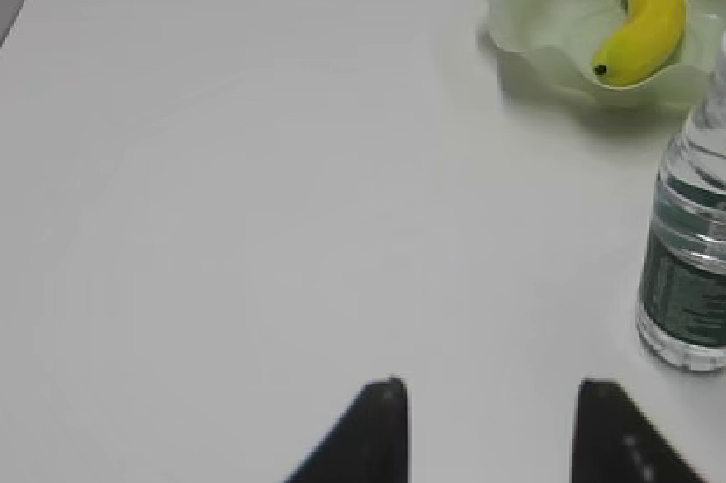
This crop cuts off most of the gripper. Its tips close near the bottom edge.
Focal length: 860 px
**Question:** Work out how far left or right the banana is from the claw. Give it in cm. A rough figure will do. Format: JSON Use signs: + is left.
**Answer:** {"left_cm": -10}

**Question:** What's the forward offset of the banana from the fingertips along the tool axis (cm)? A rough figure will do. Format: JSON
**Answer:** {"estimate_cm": 42}

